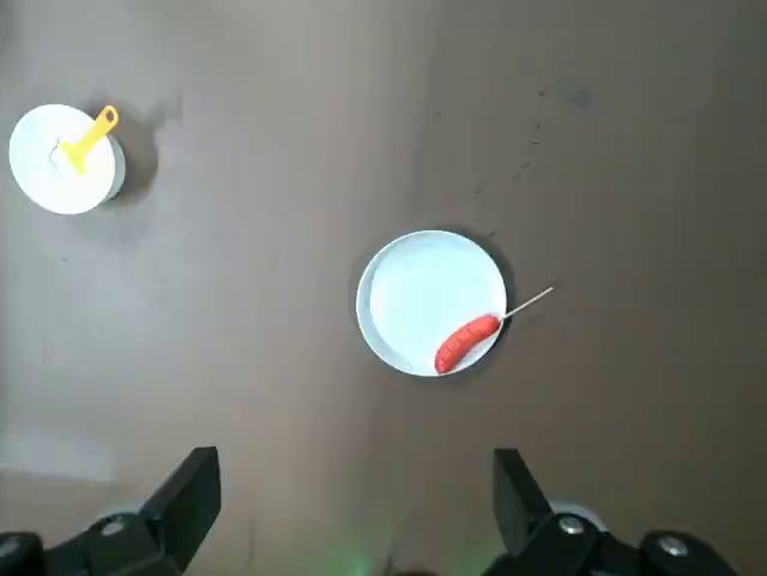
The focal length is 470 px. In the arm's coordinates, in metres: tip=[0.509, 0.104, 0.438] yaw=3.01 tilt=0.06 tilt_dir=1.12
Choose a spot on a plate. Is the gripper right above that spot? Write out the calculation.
Plate: at (420, 289)
Going straight down, the gripper lands at: (386, 273)
Error right in the image ≈ 0.041 m
Error up in the image ≈ -0.021 m
Image right, in the arm's axes = (cos(yaw), sin(yaw)) = (cos(3.01), sin(3.01)) = (-0.991, 0.131)
Image up, in the arm's axes = (-sin(yaw), cos(yaw)) = (-0.131, -0.991)
Move = error right × image right + error up × image up = 0.041 × (-0.991, 0.131) + (-0.021) × (-0.131, -0.991) = (-0.038, 0.026) m
Goal = tip + move = (0.509, 0.104) + (-0.038, 0.026) = (0.471, 0.130) m
Length of the move = √((-0.038)² + 0.026²) = 0.046 m
Lined up (within 0.02 m)? 0.046 ≥ 0.02, so no
